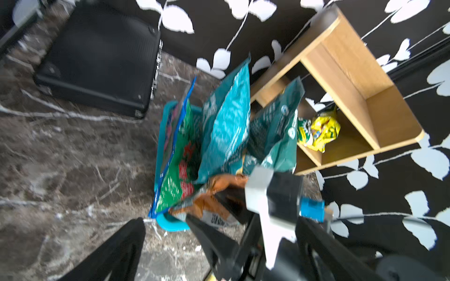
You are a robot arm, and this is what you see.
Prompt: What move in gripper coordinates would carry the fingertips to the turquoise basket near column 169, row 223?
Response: 89mm left, 161mm down, 117mm forward

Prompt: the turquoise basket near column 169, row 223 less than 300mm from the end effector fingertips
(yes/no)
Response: Yes

